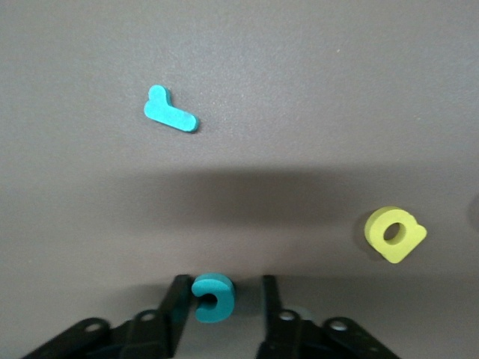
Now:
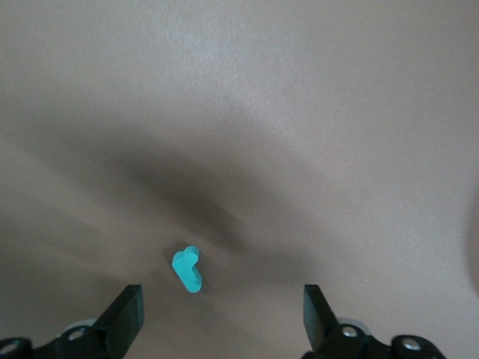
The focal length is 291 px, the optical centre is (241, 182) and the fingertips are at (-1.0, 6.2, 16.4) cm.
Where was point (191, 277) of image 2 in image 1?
[175, 113]
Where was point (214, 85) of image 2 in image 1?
out of view
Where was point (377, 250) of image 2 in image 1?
out of view
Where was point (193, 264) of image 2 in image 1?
[164, 97]
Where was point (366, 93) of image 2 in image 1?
out of view
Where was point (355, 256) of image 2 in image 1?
out of view
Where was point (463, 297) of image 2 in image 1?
out of view
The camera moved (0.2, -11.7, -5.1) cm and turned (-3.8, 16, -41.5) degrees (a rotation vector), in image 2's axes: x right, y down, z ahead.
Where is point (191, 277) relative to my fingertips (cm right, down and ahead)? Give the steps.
Match in image 1: (175, 113)
Lens distortion: small
With the camera's turn undone = (175, 113) rotated by (3.8, -16, 41.5) degrees = (166, 28)
Shift in y = 28 − 277 = -249 px
Pixels from centre = 28 − 182 = -154 px
Depth = (focal length × move down − pixels from centre × move ahead) / shift = (291 × (-11.7) − (-154) × (-5.1)) / (-249) = (-3404.7 − 785.4) / (-249) = -4190.1 / (-249) = 16.8 cm
Right of the camera = (x − centre x) × depth / focal length = (191 − 241) × 16.8 / 291 = -2.9 cm
Down from the camera = (y − centre y) × depth / focal length = (277 − 182) × 16.8 / 291 = 5.5 cm
From the fingertips = (right, down, depth) − fingertips = (-2.9, 5.5, 16.8) − (-1.0, 6.2, 16.4) = (-1.9, -0.7, 0.4) cm
Would closing now pinch that exact spot? yes
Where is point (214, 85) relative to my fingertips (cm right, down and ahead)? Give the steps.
Match in image 1: out of view, so can't triangulate
Depth by eye ≈ 15.4 cm
Right of the camera = (x − centre x) × depth / focal length = (214 − 241) × 15.4 / 291 = -1.4 cm
Down from the camera = (y − centre y) × depth / focal length = (85 − 182) × 15.4 / 291 = -5.1 cm
From the fingertips = (right, down, depth) − fingertips = (-1.4, -5.1, 15.4) − (-1.0, 6.2, 16.4) = (-0.4, -11.3, -1.0) cm
Would closing now pinch that exact spot? no
